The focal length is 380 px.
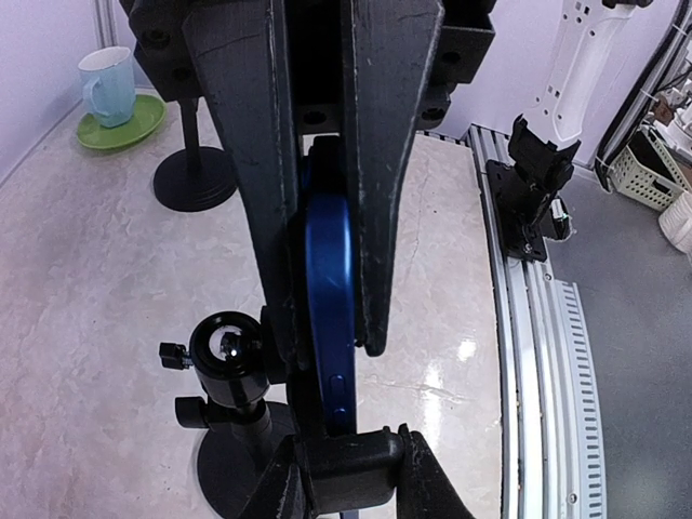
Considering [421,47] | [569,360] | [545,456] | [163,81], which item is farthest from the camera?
[569,360]

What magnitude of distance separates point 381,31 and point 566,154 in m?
0.44

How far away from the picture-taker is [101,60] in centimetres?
43.0

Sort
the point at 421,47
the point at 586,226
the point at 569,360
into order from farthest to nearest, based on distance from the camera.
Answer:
the point at 586,226
the point at 569,360
the point at 421,47

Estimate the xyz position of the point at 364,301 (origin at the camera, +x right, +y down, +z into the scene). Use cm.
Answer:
(0.4, 0.8, 7.6)

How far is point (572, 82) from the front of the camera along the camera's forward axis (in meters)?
0.33

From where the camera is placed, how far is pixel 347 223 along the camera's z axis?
0.224 feet

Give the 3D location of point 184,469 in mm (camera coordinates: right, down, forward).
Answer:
(-134, 172, 262)

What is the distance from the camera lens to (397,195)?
71 mm

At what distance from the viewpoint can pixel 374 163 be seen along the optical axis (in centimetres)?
6.9

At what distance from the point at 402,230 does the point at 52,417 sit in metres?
0.43

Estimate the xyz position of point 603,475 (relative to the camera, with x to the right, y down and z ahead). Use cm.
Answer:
(27.7, 23.2, 30.1)

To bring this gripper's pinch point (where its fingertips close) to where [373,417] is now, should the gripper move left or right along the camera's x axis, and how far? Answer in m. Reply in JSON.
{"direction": "right", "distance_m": 0.022}

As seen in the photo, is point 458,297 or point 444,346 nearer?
point 444,346

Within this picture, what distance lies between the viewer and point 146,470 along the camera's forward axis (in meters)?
0.25

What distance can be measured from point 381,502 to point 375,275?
4.5 cm

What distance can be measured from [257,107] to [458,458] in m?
0.34

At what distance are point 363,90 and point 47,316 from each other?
1.344ft

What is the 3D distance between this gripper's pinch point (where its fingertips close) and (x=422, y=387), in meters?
0.27

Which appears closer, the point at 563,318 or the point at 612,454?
the point at 612,454

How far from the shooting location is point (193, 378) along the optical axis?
312 mm

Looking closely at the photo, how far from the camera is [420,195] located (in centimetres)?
50.9

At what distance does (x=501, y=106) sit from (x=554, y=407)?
1.728 feet

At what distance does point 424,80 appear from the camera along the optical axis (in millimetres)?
65

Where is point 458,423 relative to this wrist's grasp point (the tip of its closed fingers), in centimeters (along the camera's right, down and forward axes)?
(10.4, 10.2, 23.3)

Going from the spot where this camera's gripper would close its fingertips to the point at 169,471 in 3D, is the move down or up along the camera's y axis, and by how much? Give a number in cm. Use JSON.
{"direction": "down", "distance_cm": 12.3}
